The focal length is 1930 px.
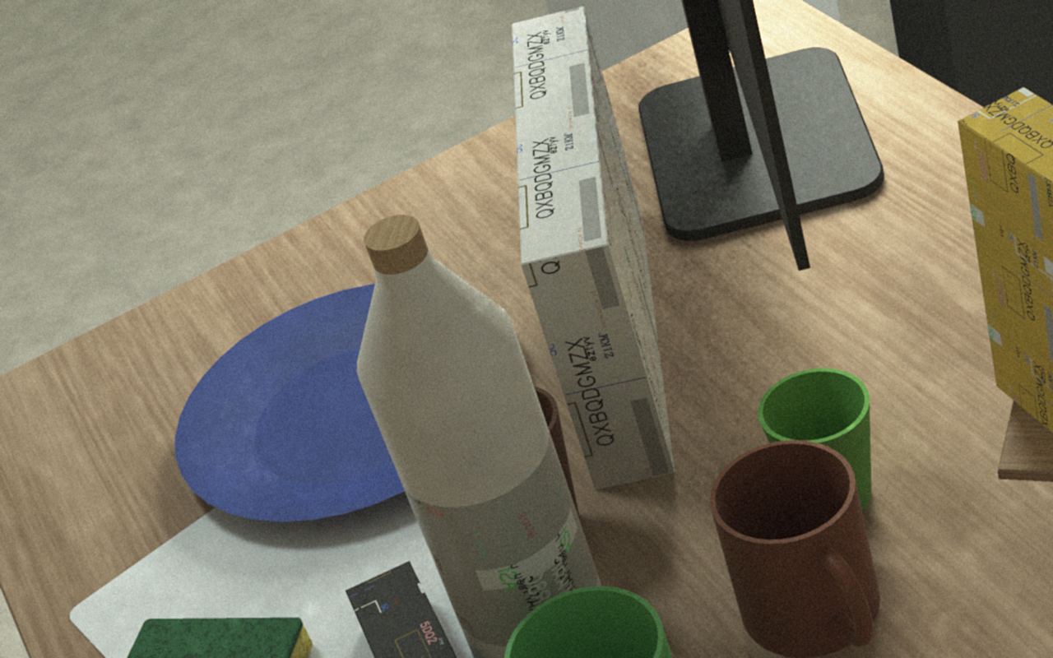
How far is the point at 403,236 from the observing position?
986 millimetres

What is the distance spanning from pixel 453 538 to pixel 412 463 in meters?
0.06

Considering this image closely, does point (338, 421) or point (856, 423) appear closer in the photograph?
point (856, 423)

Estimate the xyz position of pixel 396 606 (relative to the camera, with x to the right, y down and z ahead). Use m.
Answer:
(-0.079, 0.169, 1.175)

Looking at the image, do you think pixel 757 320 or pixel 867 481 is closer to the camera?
pixel 867 481

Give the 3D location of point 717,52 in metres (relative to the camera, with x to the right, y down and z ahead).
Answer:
(0.144, -0.208, 1.447)

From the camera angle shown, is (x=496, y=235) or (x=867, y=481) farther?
(x=496, y=235)

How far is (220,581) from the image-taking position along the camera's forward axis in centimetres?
129.2

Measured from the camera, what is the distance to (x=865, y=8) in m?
3.24

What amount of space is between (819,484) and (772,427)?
0.07m

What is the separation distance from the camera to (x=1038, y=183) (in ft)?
3.12

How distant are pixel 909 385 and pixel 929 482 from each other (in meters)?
0.09

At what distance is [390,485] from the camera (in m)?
1.30

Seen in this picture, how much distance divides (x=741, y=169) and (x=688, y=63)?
0.636ft

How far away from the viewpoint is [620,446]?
4.078 feet

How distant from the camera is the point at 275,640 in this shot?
119.7 centimetres

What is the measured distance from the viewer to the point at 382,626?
1.17 metres
